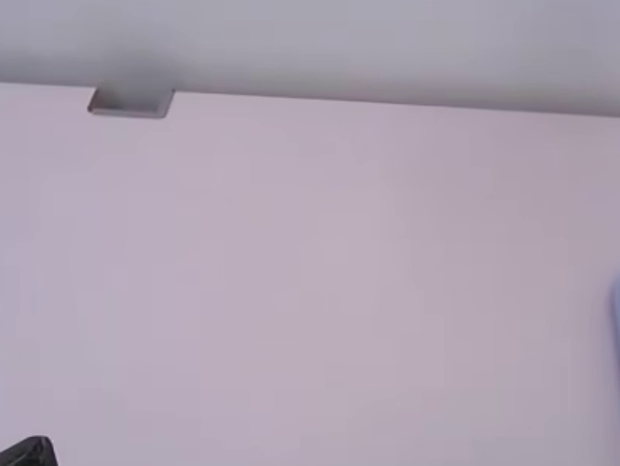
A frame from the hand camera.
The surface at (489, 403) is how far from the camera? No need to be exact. 34 cm.
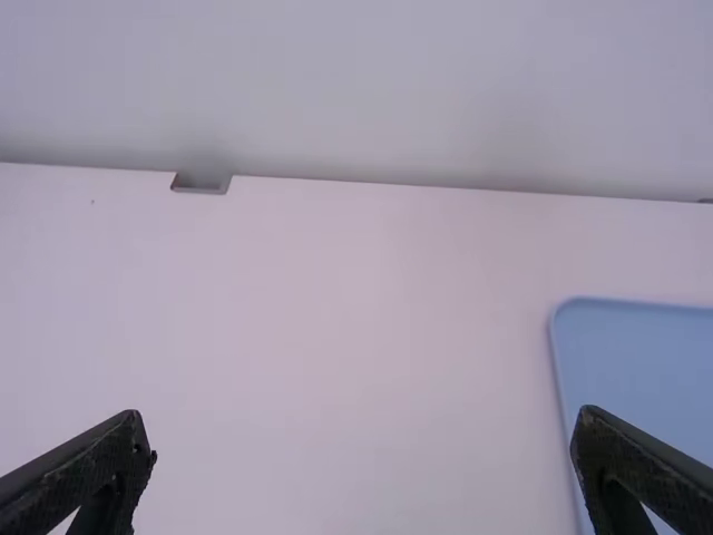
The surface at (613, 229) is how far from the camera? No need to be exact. 45 cm.
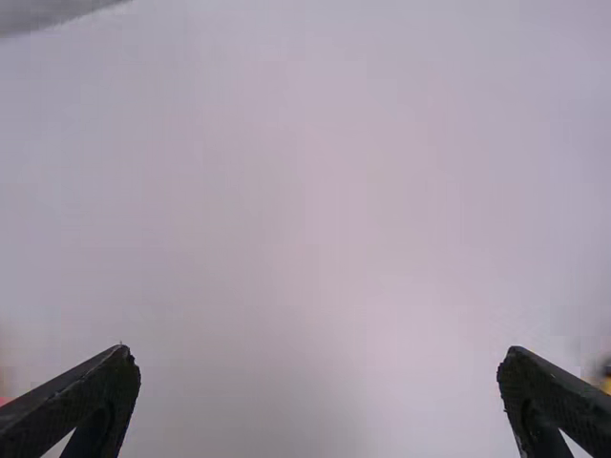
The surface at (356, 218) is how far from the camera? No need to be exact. 25 cm.
